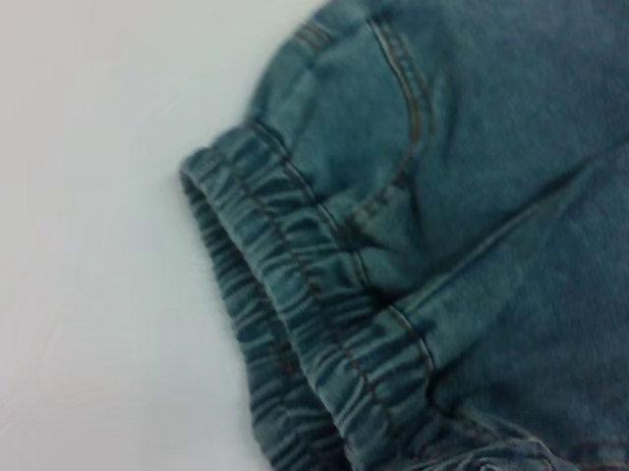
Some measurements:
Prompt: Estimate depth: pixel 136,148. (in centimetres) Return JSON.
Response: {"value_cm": 27.4}

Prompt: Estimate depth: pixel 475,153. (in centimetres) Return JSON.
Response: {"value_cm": 24.8}

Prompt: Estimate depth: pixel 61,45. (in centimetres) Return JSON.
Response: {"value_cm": 30.1}

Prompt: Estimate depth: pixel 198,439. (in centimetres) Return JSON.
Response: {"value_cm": 22.7}

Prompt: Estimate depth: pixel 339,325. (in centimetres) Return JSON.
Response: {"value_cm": 22.8}

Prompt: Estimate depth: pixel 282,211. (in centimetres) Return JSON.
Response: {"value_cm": 24.3}

